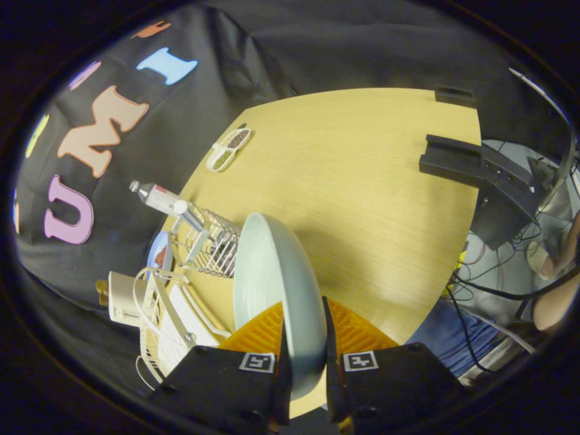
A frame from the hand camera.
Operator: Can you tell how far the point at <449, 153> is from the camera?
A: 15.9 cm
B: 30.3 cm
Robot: A
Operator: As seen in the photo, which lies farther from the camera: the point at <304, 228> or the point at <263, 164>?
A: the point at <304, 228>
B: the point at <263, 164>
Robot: B
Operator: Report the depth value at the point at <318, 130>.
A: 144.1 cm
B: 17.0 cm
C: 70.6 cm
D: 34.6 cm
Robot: D
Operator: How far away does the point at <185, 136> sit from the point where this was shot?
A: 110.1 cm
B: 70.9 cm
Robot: B
